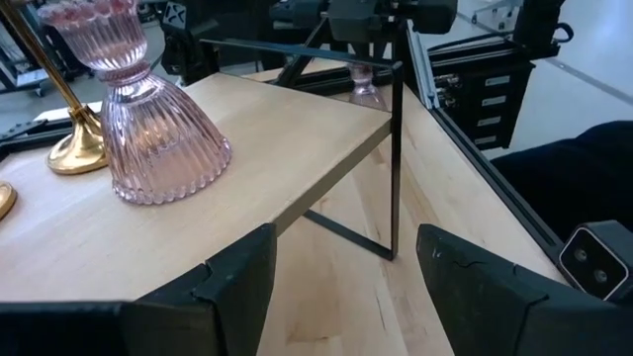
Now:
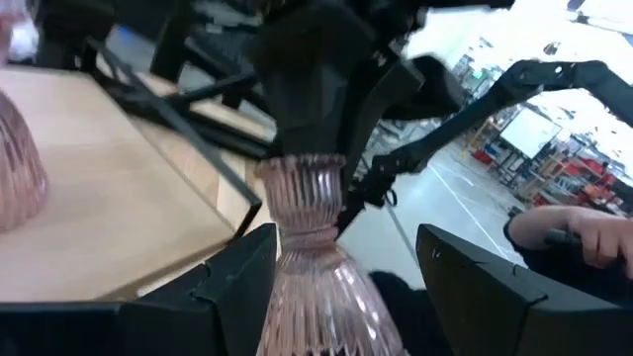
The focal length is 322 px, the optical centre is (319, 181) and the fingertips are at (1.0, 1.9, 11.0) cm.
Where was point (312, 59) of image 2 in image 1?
out of view
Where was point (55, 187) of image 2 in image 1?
[234, 143]
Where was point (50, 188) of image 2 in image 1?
[231, 144]
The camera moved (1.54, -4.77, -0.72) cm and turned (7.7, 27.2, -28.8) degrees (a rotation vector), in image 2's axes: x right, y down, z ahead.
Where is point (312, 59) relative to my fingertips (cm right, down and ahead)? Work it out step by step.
In image 1: out of view, so can't triangulate
Depth by eye: about 13.5 cm
Right of the camera = (x - centre x) * depth / focal length = (312 - 319) * 13.5 / 322 = -0.3 cm
Down from the camera = (y - centre y) * depth / focal length = (59 - 181) * 13.5 / 322 = -5.1 cm
From the fingertips = (right, down, depth) - fingertips = (-0.3, -5.1, 13.5) - (1.0, 1.9, 11.0) = (-1.3, -7.0, 2.5) cm
Between the fingers? no
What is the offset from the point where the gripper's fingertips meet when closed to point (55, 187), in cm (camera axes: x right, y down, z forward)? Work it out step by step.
In image 1: (234, 143)
Lens distortion: small
Corrected for the turn = (234, 143) rotated by (-7.7, -27.2, 28.8) degrees = (70, 91)
Parallax in y = 91 - 187 = -96 px
Pixels from centre = 91 - 181 = -90 px
Depth = (focal length * move down - pixels from centre * move ahead) / parallax = (322 * (-4.77) - (-90) * (-0.72)) / (-96) = (-1535.94 - 64.8) / (-96) = -1600.74 / (-96) = 16.7 cm
Right of the camera: about -13.9 cm
Down from the camera: about 0.3 cm
From the fingertips = (right, down, depth) - fingertips = (-13.9, 0.3, 16.7) - (1.0, 1.9, 11.0) = (-14.9, -1.6, 5.7) cm
Between the fingers? no
